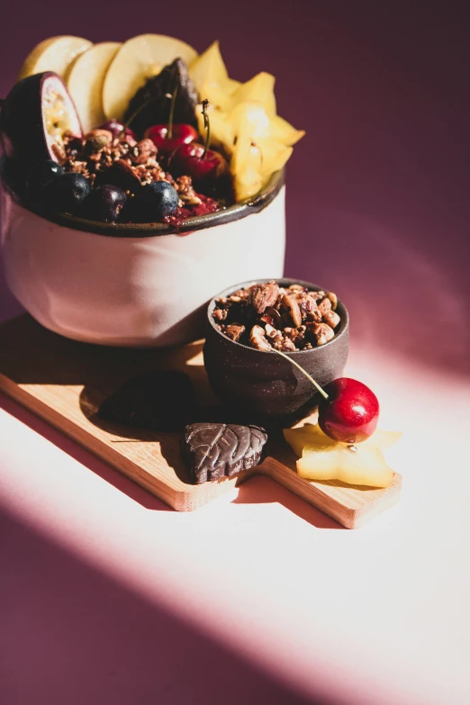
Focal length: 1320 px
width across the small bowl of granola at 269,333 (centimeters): 6.3
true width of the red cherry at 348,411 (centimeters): 2.6
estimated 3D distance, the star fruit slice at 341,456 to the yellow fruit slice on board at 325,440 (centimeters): 1.4
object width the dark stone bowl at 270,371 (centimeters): 6.3
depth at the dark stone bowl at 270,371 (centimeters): 56.8
